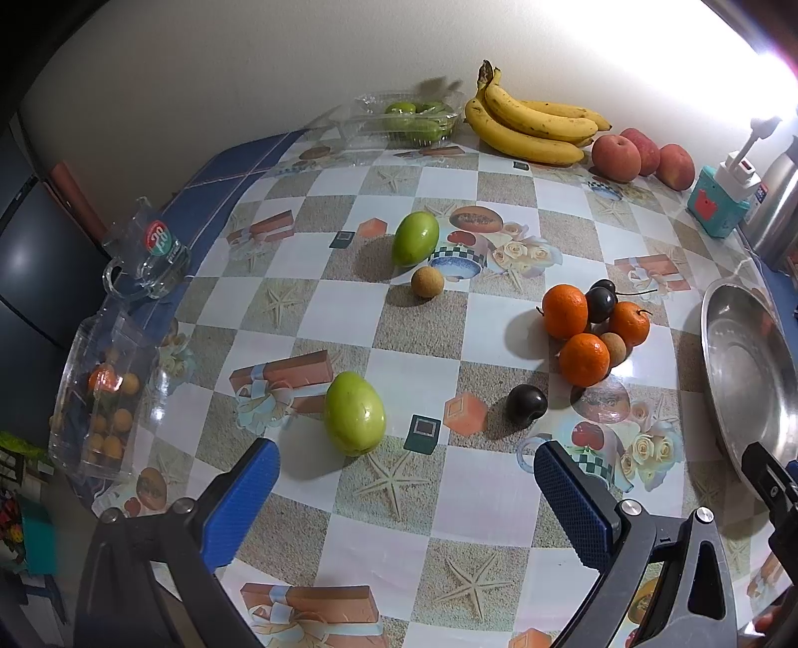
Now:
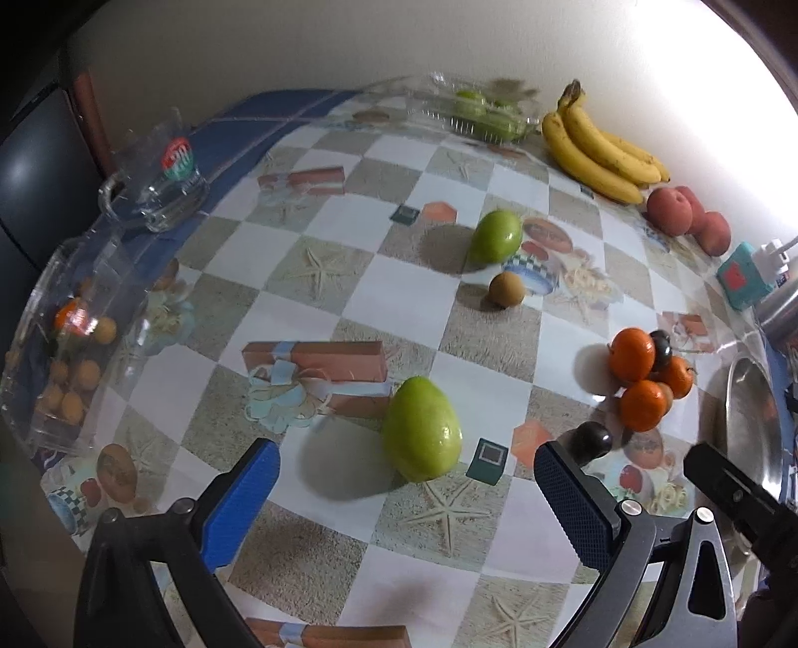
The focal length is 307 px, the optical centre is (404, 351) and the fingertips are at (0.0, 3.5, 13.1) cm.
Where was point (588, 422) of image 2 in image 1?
[519, 386]
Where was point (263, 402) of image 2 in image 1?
[247, 413]
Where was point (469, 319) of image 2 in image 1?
[397, 316]
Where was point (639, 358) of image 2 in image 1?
[566, 313]
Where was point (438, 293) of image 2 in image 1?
[370, 300]
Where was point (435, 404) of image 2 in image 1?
[352, 390]
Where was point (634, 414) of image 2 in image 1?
[572, 370]
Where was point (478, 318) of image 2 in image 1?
[405, 314]
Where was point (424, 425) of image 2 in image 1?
[343, 408]
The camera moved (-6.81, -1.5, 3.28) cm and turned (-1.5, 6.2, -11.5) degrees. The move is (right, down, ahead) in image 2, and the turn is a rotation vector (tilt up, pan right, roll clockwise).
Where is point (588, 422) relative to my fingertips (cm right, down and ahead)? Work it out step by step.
Match in image 1: (519, 386)
Lens distortion: too large to triangulate
Depth ≈ 16.4 cm
Right of the camera ≈ 11.6 cm
Down from the camera ≈ 4.5 cm
From the fingertips = (right, down, depth) − fingertips = (11.6, 4.5, 16.4) − (0.0, 3.5, 13.1) = (11.6, 1.0, 3.3) cm
Between the fingers? no
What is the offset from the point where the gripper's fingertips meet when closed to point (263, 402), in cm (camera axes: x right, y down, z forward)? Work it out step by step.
Match in image 1: (247, 413)
Lens distortion: too large to triangulate
Depth ≈ 16.9 cm
Right of the camera ≈ -8.5 cm
Down from the camera ≈ 3.1 cm
From the fingertips = (right, down, depth) − fingertips = (-8.5, 3.1, 16.9) − (0.0, 3.5, 13.1) = (-8.5, -0.4, 3.8) cm
Between the fingers? no
